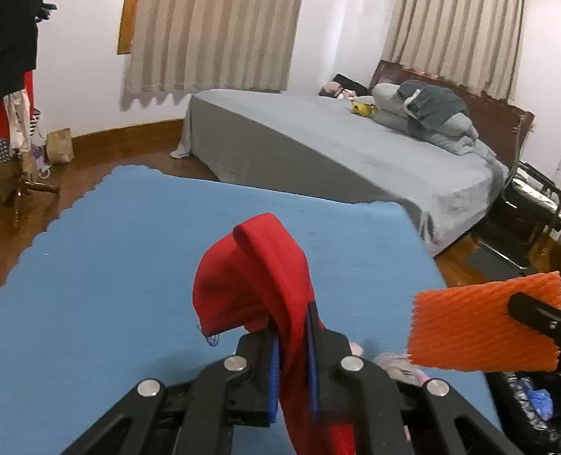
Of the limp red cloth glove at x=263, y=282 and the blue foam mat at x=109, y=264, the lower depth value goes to the limp red cloth glove.
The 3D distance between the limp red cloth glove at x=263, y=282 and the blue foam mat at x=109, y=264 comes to 27.9 centimetres.
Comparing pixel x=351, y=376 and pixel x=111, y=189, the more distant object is pixel x=111, y=189.
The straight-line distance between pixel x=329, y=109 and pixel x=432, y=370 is 190.1 centimetres.
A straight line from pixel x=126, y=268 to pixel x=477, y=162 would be 194.3 centimetres long.
